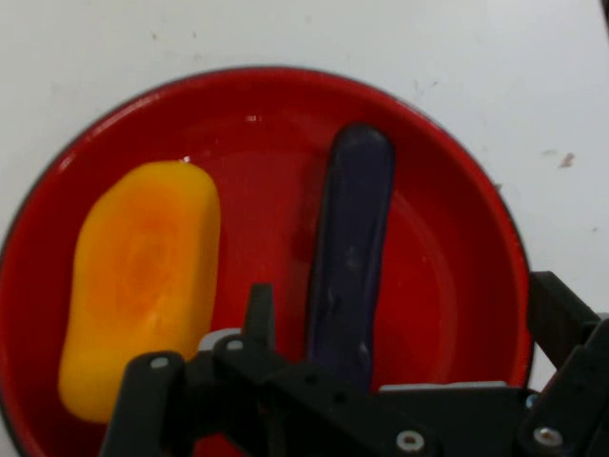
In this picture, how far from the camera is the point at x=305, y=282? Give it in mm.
284
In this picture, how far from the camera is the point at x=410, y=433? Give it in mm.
94
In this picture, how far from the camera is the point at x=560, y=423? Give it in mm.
95
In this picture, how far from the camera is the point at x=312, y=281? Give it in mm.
250
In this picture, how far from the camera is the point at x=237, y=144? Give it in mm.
316
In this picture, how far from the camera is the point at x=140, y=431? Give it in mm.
103
